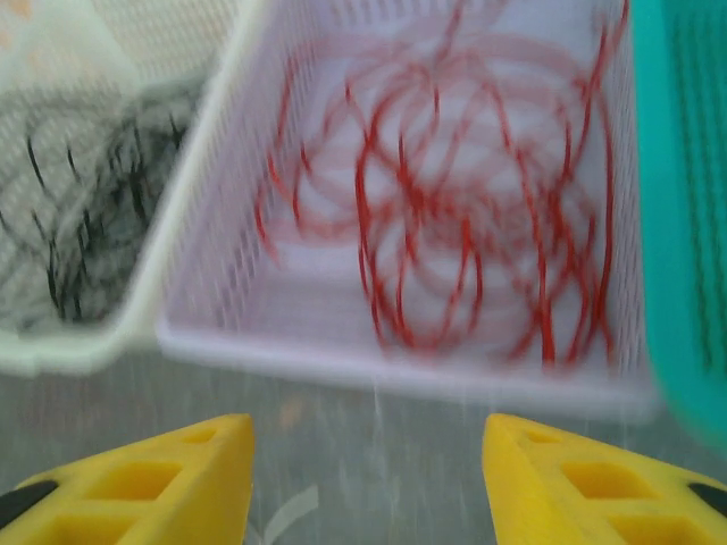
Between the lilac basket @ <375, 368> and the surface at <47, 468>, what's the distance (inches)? 11.8 inches
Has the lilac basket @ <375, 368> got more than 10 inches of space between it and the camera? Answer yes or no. No
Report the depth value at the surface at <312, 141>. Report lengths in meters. 0.378 meters
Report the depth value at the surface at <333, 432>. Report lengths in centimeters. 27.9 centimeters
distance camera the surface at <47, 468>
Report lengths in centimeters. 33.3 centimeters
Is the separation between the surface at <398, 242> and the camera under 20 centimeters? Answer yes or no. No
